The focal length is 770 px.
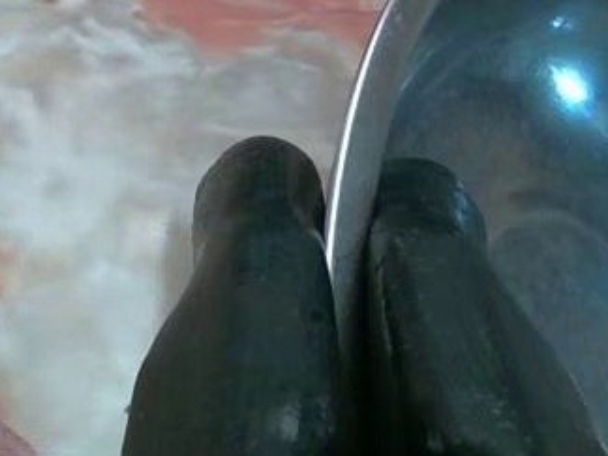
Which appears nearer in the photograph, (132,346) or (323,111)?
(132,346)

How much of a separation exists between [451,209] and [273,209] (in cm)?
2.0

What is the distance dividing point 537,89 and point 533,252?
3.7 cm

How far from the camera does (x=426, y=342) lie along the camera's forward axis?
0.067 meters

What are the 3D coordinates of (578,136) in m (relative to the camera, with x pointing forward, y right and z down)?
(0.184, 0.066, -0.022)

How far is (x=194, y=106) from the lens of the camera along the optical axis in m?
0.267

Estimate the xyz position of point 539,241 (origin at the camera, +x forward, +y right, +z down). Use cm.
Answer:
(17.1, 5.1, 0.3)

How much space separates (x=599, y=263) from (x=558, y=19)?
0.192 ft

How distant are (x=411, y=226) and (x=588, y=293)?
0.111 metres

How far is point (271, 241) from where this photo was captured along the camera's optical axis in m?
0.074

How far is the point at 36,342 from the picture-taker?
0.192 metres

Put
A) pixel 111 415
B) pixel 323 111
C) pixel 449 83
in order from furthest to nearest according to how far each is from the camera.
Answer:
pixel 323 111 > pixel 111 415 > pixel 449 83

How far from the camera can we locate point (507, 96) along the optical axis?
0.167m

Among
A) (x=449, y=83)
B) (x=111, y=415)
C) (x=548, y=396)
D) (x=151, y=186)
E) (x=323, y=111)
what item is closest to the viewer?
(x=548, y=396)

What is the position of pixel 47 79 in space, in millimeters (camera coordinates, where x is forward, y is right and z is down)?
(250, -86, -50)

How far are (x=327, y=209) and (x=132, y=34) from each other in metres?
0.218

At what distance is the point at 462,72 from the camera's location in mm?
153

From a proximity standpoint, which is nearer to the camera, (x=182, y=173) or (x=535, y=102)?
(x=535, y=102)

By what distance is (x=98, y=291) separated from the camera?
20.8 cm

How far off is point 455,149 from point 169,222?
4.19 inches

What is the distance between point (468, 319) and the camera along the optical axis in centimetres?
6.8

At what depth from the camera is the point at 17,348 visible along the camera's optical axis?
19.0 cm

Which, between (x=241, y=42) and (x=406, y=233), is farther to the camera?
(x=241, y=42)
